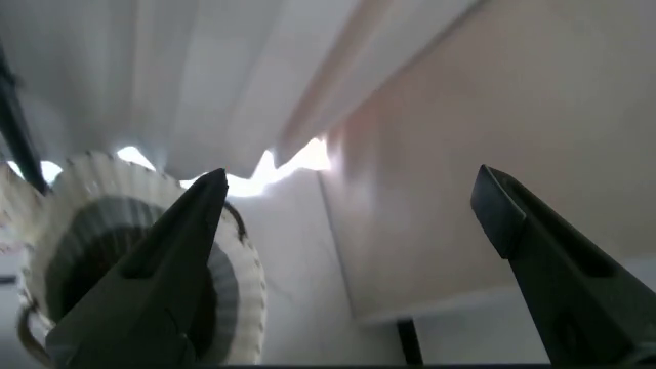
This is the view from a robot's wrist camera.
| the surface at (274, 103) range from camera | 36.9 in |
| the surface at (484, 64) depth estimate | 35.5 in |
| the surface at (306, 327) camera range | 44.8 in |
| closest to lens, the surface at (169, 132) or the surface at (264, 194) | The surface at (169, 132) |
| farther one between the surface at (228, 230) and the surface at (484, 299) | The surface at (484, 299) |
